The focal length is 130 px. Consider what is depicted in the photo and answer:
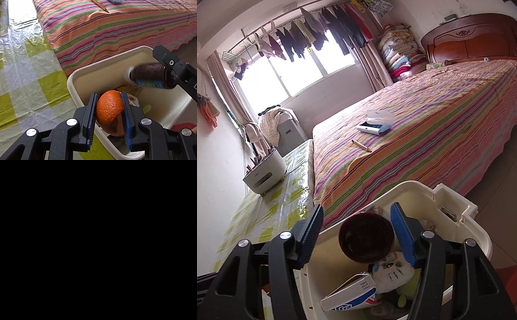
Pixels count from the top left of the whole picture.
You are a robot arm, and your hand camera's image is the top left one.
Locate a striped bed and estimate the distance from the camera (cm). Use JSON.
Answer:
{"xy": [118, 14], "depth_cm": 37.6}

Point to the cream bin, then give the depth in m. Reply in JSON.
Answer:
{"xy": [74, 83], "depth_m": 0.216}

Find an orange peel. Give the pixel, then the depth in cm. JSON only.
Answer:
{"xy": [110, 110], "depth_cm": 9.8}

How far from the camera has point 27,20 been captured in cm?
29.9

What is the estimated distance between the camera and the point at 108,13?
0.359m

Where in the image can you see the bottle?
(152,76)

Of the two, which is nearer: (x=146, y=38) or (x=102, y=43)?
(x=102, y=43)

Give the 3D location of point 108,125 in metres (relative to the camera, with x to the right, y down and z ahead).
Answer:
(0.007, 0.036, 0.098)

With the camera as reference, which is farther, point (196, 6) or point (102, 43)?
point (196, 6)

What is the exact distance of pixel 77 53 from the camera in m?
0.350

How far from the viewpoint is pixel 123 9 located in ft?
1.315

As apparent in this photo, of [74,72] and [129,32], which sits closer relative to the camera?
[74,72]

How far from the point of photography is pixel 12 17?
30.0cm

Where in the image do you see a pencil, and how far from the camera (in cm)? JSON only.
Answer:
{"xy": [97, 2], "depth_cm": 38.4}

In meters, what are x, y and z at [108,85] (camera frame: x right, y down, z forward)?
(0.023, 0.011, 0.291)

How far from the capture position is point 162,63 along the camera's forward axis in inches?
5.53

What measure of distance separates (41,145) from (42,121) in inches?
4.48

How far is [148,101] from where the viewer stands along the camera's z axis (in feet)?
1.128

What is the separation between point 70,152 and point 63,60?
0.951 ft

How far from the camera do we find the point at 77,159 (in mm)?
150

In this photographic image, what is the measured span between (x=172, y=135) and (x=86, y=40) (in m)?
0.326
